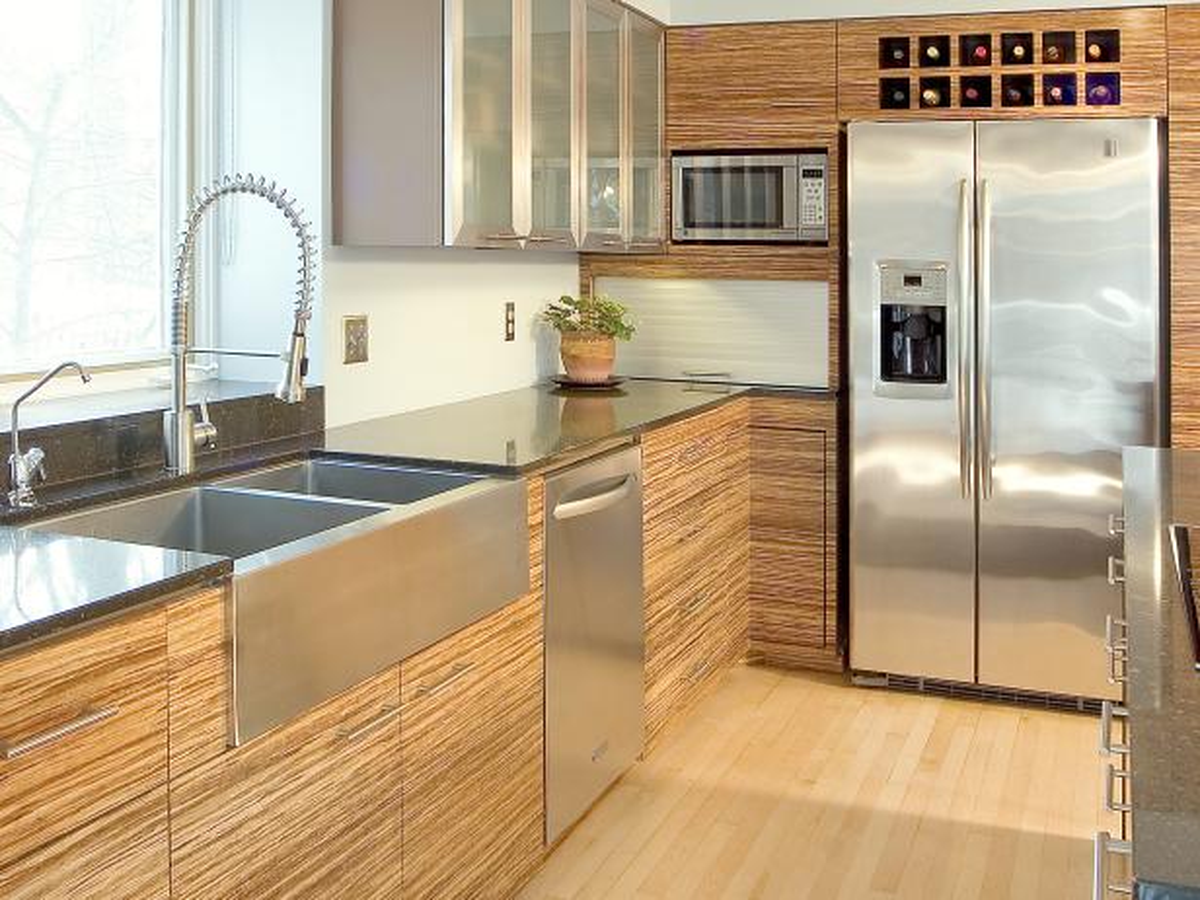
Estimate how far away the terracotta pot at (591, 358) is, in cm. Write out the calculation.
Edges: (560, 355), (616, 355)
Real size ≈ 17.0 cm
Size in the image = 616 - 560 = 56 px
Focal length ≈ 1380 px
Depth = focal length * real size / size in the image = 1380 * 17.0 / 56 = 418.9 cm
